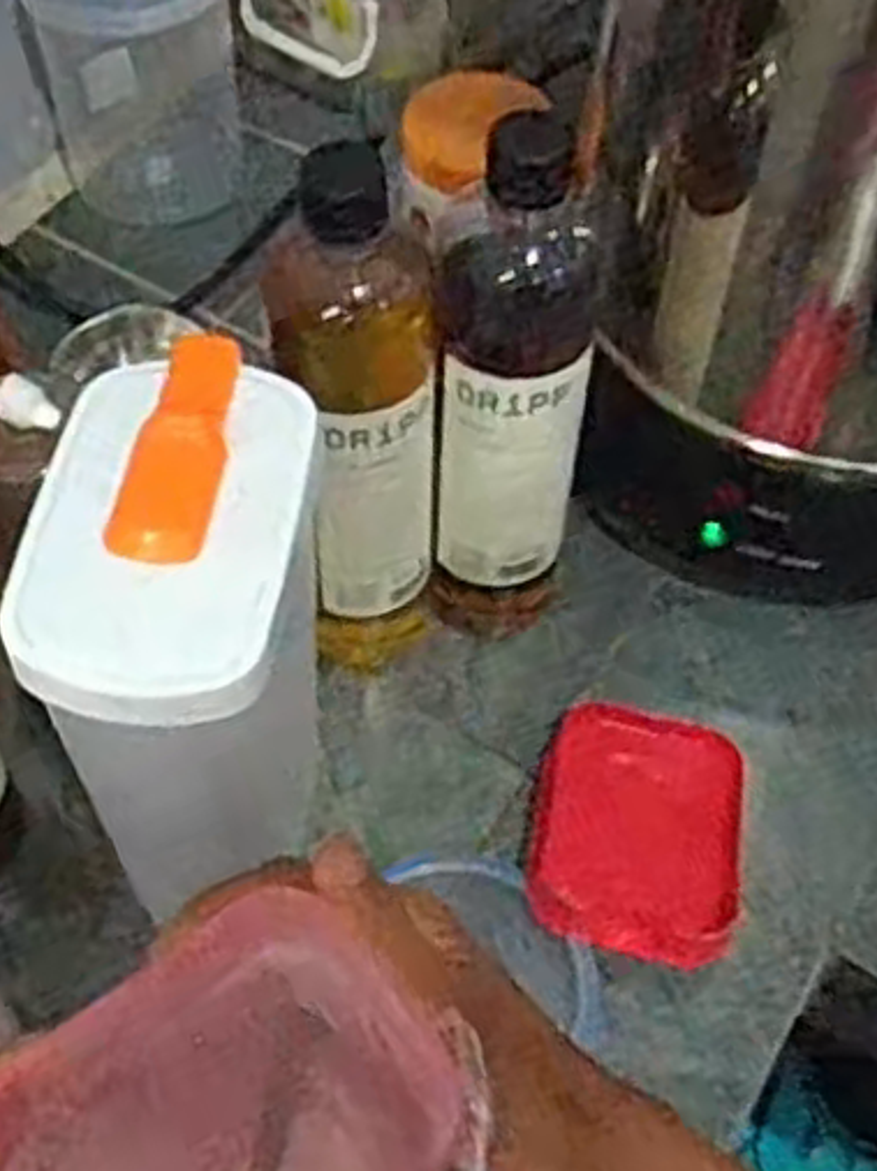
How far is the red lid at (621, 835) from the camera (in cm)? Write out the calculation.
Edge pixels: (634, 708), (634, 959)
Actual size ≈ 11.2 cm
Apparent size = 959 - 708 = 251 px
Focal length ≈ 1390 px
Distance = focal length * actual size / apparent size = 1390 * 11.2 / 251 = 62.0 cm
